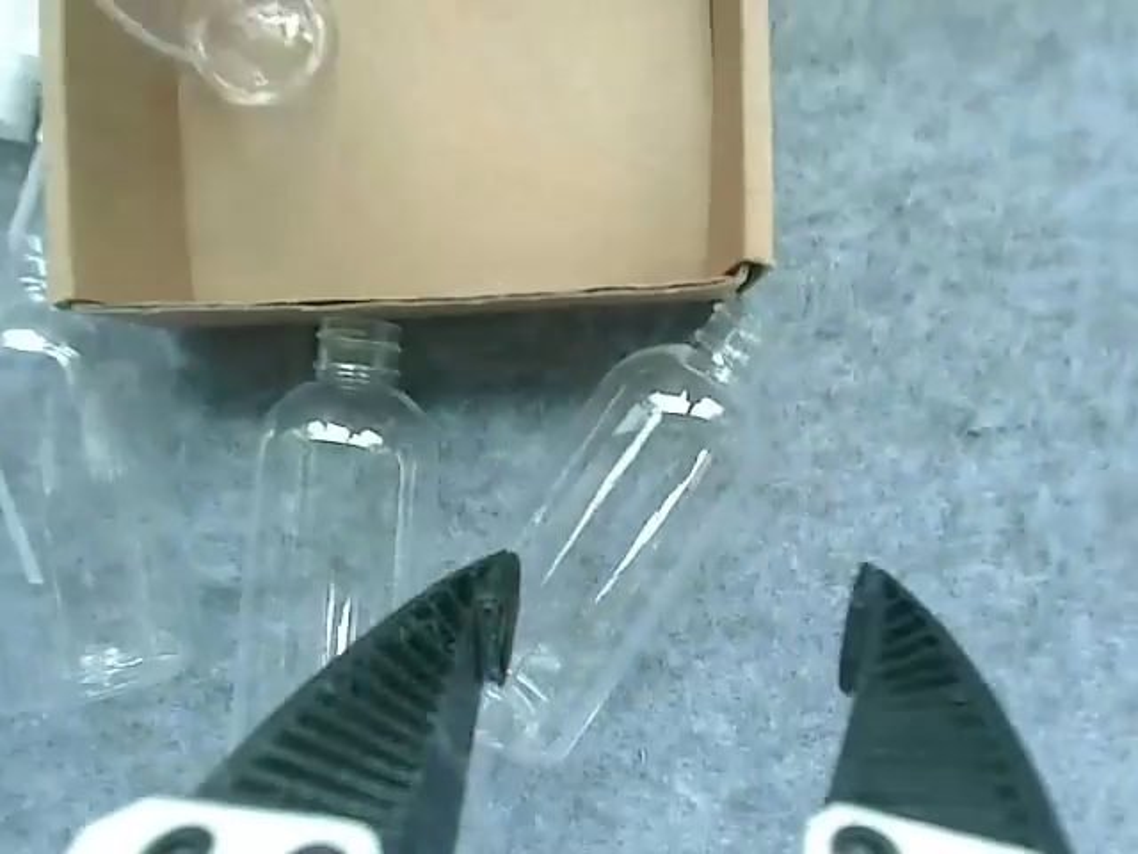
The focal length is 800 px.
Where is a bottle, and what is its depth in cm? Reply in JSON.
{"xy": [313, 550], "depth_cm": 21.0}
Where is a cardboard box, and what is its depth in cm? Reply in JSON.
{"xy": [488, 152], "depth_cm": 20.5}
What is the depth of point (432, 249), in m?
0.206
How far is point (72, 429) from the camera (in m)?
0.216
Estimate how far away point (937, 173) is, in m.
0.196
